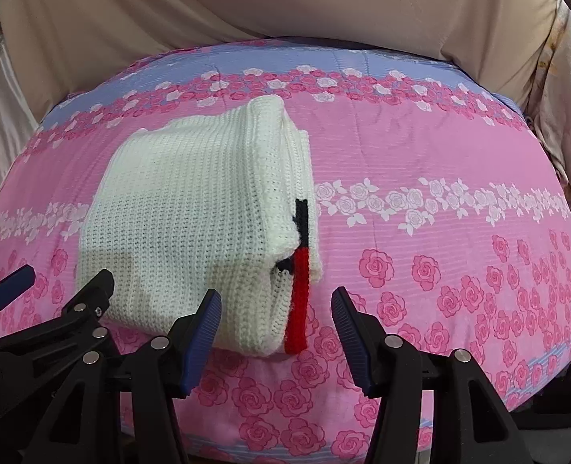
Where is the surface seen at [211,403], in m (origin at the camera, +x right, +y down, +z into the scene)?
(-0.064, 0.151, 0.174)

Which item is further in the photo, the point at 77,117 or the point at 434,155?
the point at 77,117

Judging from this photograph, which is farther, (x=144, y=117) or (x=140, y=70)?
(x=140, y=70)

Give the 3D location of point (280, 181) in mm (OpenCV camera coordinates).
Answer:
(-4, -41, 198)

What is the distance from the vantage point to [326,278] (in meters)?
0.231

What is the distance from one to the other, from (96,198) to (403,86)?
1.810 feet

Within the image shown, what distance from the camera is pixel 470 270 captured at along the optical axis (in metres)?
0.228

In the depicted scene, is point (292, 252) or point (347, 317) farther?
point (292, 252)

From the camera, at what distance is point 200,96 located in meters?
0.386

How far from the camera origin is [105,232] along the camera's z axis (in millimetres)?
186

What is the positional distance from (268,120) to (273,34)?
52.2cm

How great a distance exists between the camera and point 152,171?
21.5 centimetres

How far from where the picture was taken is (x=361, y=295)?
0.223 metres

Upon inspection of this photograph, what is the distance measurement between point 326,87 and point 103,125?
445mm

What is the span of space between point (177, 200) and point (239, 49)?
54.4 centimetres

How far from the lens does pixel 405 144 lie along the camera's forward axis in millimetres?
319

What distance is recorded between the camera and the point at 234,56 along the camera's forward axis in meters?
0.467

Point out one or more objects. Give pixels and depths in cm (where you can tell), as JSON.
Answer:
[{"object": "sweater", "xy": [195, 220], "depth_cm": 19.1}, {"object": "pale floral cloth", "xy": [567, 96]}]
